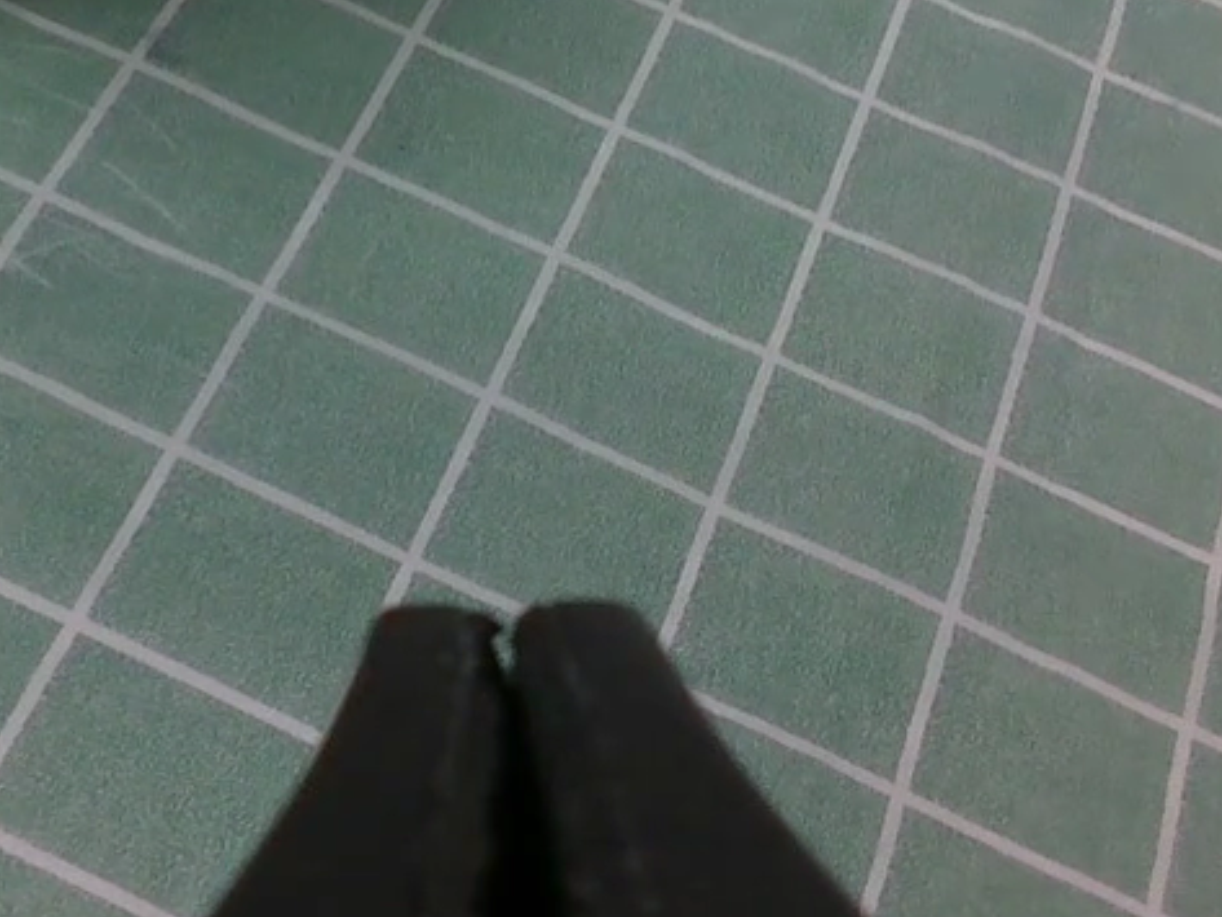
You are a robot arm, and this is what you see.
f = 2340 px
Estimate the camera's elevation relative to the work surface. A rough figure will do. 368 millimetres.
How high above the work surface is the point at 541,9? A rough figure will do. 0 millimetres.
